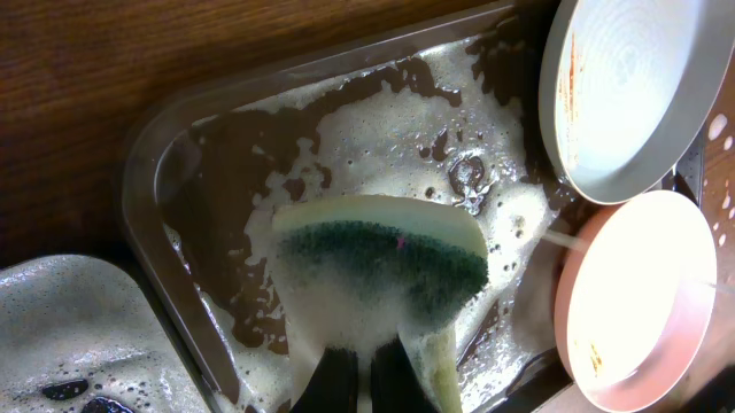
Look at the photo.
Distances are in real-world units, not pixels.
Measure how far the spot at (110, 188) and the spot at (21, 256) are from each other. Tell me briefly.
approx 4 cm
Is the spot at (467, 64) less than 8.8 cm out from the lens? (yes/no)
No
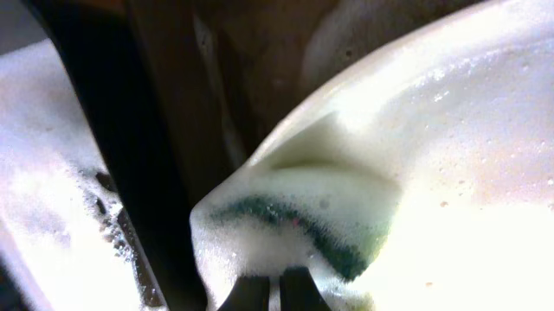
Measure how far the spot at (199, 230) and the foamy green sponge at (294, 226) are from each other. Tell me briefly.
approx 3 cm
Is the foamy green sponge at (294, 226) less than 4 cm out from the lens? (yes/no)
No
